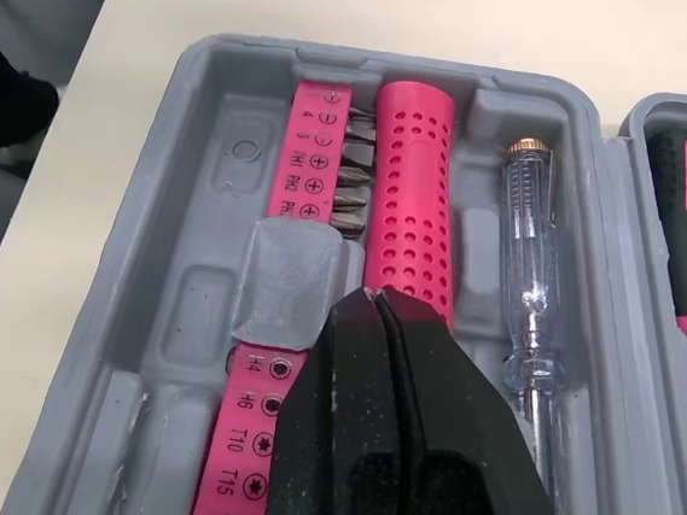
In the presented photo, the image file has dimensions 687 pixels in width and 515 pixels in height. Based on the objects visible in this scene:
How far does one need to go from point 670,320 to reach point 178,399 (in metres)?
0.11

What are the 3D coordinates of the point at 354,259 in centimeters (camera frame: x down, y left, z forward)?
(0.1, -0.2, 11.5)

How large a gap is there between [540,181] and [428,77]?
4.3cm

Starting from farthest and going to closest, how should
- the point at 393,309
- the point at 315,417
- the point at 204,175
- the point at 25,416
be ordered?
the point at 204,175, the point at 25,416, the point at 393,309, the point at 315,417

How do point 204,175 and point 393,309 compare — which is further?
point 204,175

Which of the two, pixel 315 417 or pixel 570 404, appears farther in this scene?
pixel 570 404

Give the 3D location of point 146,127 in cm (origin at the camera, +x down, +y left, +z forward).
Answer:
(-4.0, 6.1, 14.5)

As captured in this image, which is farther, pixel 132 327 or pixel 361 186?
pixel 361 186

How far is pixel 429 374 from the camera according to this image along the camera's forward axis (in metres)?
0.07

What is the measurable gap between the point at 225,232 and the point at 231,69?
51 mm

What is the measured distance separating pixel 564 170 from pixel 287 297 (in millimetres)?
81

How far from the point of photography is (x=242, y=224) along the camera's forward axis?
0.12 m

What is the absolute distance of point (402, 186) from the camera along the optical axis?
0.12 metres

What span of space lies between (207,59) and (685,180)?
0.438 ft

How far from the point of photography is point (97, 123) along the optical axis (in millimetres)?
145

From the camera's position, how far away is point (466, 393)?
64 mm

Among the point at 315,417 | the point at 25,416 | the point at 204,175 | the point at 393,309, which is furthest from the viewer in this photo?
the point at 204,175

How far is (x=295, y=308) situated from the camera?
0.344 ft

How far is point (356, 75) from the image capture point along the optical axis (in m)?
0.14

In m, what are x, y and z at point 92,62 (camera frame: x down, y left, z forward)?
(-0.066, 0.084, 0.157)

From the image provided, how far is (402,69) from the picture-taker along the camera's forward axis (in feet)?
0.44

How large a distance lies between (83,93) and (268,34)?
0.06 metres

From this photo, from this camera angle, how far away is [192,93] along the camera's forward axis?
0.13 meters
